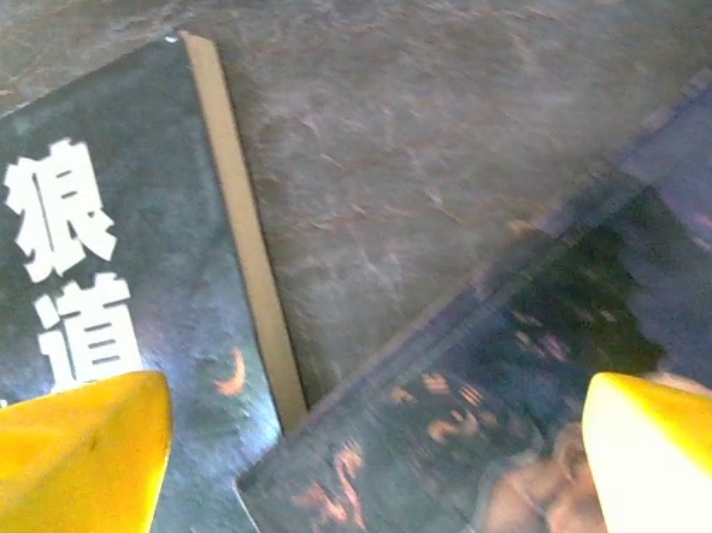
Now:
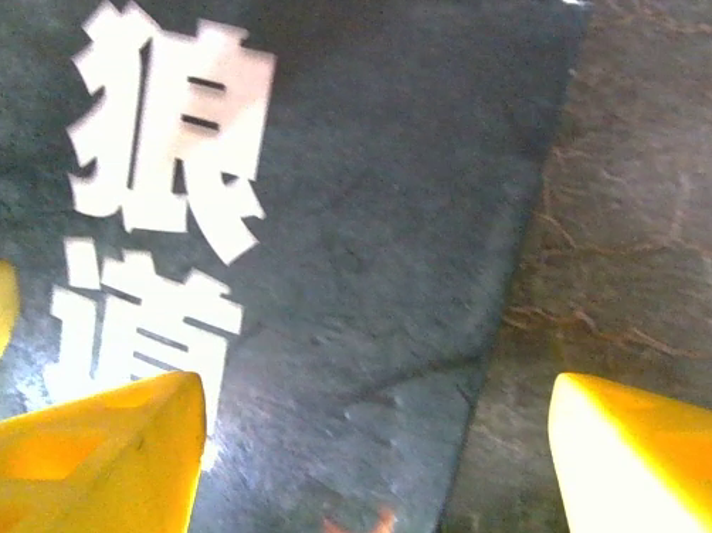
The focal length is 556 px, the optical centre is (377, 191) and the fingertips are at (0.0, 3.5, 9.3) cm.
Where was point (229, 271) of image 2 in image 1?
[111, 263]
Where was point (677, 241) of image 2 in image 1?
[392, 146]
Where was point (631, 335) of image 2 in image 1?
[386, 211]
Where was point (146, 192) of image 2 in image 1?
[60, 248]
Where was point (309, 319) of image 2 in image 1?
[154, 262]
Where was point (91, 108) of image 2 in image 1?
[21, 222]
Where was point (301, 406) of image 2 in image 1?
[173, 317]
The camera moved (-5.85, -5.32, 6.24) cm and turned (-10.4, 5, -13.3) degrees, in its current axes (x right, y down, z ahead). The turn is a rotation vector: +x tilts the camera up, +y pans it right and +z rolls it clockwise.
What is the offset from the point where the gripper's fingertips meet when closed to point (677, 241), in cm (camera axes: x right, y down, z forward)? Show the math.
Same point in image 1: (392, 146)
Lens distortion: small
With the camera's turn undone = (392, 146) rotated by (10.4, -5, 13.3) degrees = (366, 42)
Shift in x = 366 - 677 = -311 px
Pixels from centre = 366 - 377 = -11 px
Depth = (focal length * move right - pixels from centre * move ahead) / shift = (556 * (-5.85) - (-11) * 6.24) / (-311) = (-3252.6 - (-68.64)) / (-311) = -3183.96 / (-311) = 10.2 cm
Right of the camera = (x - centre x) * depth / focal length = (677 - 377) * 10.2 / 556 = 5.5 cm
Down from the camera = (y - centre y) * depth / focal length = (241 - 191) * 10.2 / 556 = 0.9 cm
Offset = (right, down, depth) - fingertips = (5.5, 0.9, 10.2) - (0.0, 3.5, 9.3) = (5.5, -2.6, 0.9) cm
Would closing now pinch that exact spot? no
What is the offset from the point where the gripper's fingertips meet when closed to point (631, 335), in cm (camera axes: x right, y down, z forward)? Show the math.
Same point in image 1: (386, 211)
Lens distortion: small
With the camera's turn undone = (386, 211) rotated by (10.4, -5, 13.3) degrees = (344, 106)
Shift in x = 344 - 631 = -287 px
Pixels from centre = 344 - 377 = -33 px
Depth = (focal length * move right - pixels from centre * move ahead) / shift = (556 * (-5.85) - (-33) * 6.24) / (-287) = (-3252.6 - (-205.92)) / (-287) = -3046.68 / (-287) = 10.6 cm
Right of the camera = (x - centre x) * depth / focal length = (631 - 377) * 10.6 / 556 = 4.8 cm
Down from the camera = (y - centre y) * depth / focal length = (335 - 191) * 10.6 / 556 = 2.7 cm
Offset = (right, down, depth) - fingertips = (4.8, 2.7, 10.6) - (0.0, 3.5, 9.3) = (4.8, -0.8, 1.3) cm
Would closing now pinch that exact spot? maybe
